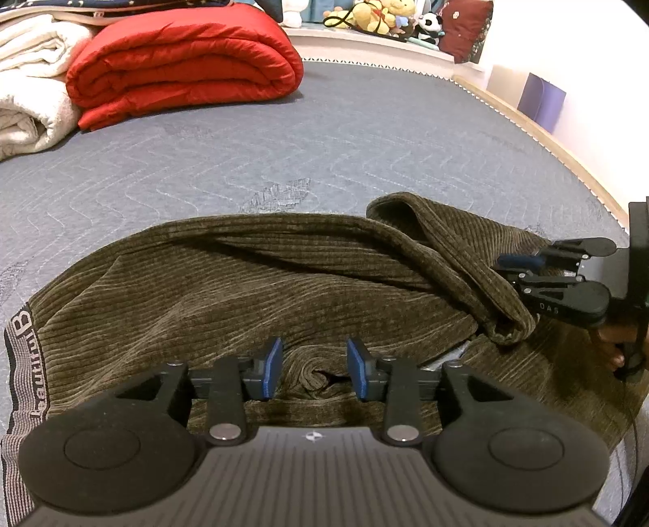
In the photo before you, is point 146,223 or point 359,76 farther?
point 359,76

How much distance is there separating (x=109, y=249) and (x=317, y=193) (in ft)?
0.925

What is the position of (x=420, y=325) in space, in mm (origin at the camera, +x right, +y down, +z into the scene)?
(90, 48, 250)

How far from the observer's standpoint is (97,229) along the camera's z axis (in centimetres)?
32.7

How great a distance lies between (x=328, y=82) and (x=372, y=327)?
2.803 feet

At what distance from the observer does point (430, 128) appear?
0.649 m

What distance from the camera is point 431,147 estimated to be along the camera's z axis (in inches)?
22.44

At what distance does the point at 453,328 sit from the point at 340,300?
10.7 cm

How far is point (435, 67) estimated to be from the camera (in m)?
1.089

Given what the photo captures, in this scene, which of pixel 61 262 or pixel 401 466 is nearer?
pixel 401 466

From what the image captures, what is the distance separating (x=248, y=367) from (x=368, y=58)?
134.9 cm

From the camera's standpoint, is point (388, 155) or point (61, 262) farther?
point (388, 155)

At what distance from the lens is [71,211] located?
0.345 meters

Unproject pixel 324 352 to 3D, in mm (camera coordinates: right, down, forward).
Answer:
(5, 61, 220)

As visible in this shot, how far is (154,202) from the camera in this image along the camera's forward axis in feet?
1.218

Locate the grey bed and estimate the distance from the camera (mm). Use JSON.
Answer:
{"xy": [324, 134], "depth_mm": 549}

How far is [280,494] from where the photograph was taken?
4.3 centimetres

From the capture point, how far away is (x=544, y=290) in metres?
0.223
